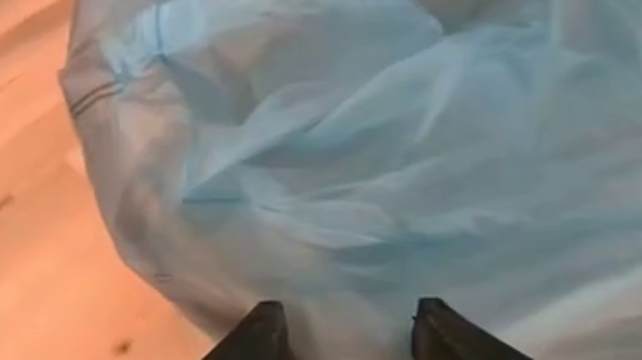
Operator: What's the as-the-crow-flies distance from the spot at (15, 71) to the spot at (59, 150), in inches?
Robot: 3 inches.
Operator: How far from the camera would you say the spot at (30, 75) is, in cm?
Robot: 48 centimetres.
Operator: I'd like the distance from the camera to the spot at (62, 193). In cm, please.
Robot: 42 centimetres.
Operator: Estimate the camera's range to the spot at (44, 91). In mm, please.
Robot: 470 millimetres.
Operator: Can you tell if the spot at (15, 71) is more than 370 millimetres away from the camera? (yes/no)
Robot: Yes.
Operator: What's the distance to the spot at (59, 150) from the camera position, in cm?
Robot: 44 centimetres.
